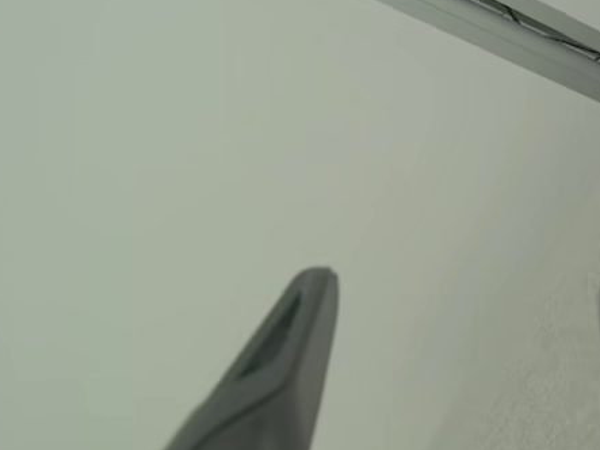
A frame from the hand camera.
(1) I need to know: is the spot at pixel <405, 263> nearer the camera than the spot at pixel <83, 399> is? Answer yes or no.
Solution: Yes.
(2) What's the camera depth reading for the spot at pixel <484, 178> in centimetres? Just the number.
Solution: 71.5
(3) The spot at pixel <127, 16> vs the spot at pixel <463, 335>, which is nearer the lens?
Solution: spot at pixel <127, 16>
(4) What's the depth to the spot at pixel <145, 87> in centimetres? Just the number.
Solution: 75.6
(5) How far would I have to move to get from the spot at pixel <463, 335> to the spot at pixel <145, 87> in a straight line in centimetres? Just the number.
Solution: 47.4
